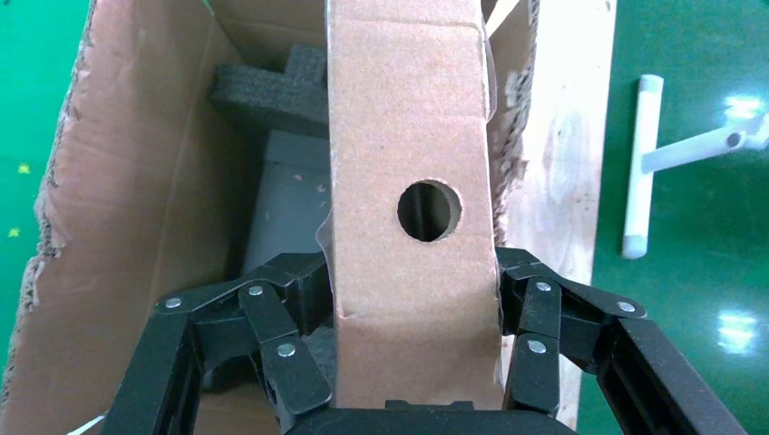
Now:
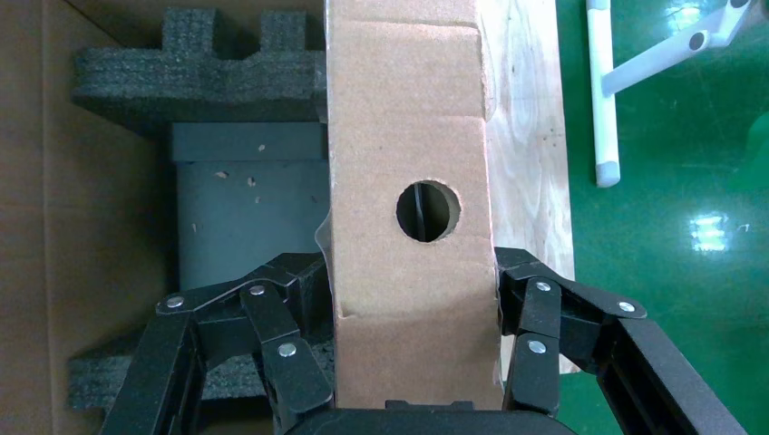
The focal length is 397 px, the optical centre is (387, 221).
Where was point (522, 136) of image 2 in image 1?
[557, 195]
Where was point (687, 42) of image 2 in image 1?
[725, 139]
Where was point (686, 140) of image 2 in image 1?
[717, 230]
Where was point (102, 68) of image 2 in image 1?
[238, 80]
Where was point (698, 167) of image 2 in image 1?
[727, 257]
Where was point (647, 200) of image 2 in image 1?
[670, 280]
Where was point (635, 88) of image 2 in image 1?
[674, 170]
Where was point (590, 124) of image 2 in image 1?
[625, 196]
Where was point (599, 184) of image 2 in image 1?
[624, 254]
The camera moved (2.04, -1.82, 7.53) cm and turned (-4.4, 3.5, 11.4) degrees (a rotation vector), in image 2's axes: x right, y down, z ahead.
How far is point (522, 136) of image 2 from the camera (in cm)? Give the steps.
Match in image 1: (557, 195)
Lens distortion: small
Without the rotation = (557, 195) rotated by (4.4, -3.5, -11.4) degrees = (520, 135)
Disparity in x = 520 - 522 = -2 px, too small to triangulate
Depth ~ 101.0 cm
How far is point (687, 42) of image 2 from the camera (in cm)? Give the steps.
Match in image 1: (725, 139)
Lens distortion: small
Without the rotation = (725, 139) rotated by (4.4, -3.5, -11.4) degrees = (668, 50)
Disparity in x = 668 - 687 = -19 px
Pixels from centre = 668 - 387 = 281 px
Depth = (focal length * move right - pixels from centre * move ahead) / disparity = (397 * 2.04 - 281 * 7.53) / (-19) = (809.88 - 2115.93) / (-19) = -1306.05 / (-19) = 68.7 cm
